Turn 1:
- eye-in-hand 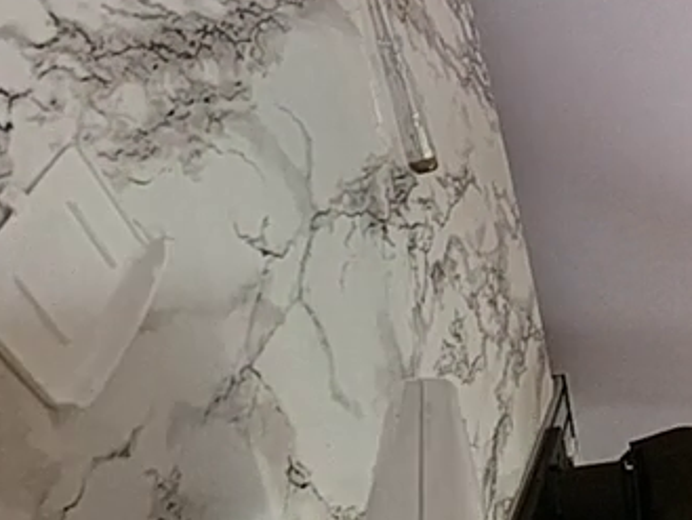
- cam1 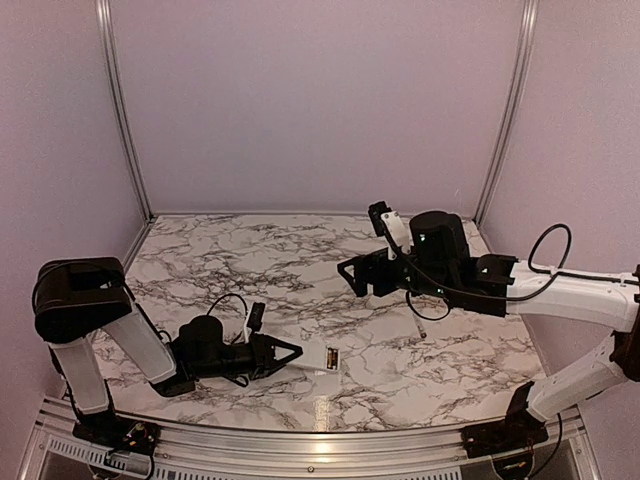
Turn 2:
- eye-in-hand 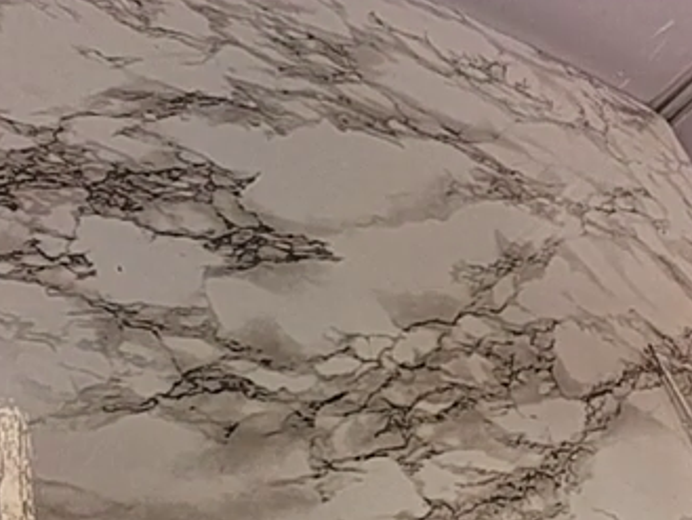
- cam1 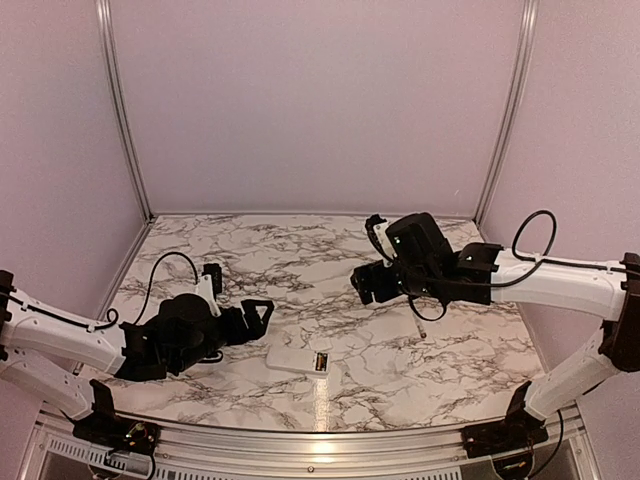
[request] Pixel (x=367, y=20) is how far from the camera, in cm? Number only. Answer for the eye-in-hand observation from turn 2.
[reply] 51.7
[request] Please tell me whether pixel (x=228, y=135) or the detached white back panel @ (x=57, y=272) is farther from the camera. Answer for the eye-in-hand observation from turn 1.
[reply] pixel (x=228, y=135)
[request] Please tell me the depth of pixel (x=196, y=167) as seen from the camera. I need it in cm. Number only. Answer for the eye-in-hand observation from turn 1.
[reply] 19.2
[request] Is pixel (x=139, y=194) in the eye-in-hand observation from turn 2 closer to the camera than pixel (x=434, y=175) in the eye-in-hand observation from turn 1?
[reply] yes
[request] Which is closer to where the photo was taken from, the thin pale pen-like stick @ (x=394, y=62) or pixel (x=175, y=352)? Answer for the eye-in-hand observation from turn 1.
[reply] pixel (x=175, y=352)
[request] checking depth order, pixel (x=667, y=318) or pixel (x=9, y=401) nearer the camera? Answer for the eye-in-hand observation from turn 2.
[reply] pixel (x=9, y=401)
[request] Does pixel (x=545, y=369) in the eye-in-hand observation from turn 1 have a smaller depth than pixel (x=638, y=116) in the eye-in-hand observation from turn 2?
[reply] yes
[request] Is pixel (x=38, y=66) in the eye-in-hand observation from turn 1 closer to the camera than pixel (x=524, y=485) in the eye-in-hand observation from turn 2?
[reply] yes
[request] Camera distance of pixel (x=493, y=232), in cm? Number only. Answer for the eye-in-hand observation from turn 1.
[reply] 52.5
